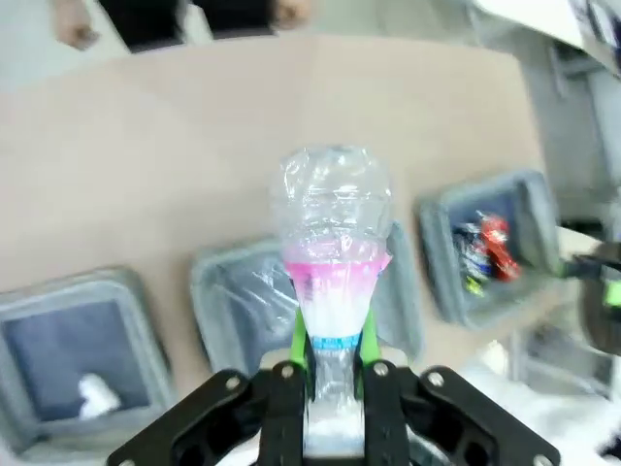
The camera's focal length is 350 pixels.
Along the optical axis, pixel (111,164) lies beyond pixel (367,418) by 31.0cm.
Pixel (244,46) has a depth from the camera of 44.9cm.
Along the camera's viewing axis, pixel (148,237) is 42.4cm out.
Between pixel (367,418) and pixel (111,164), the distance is 44.3cm.
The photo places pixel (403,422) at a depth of 8.8cm.
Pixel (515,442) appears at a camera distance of 7.0cm.
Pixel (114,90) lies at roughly 39.3cm from the camera.
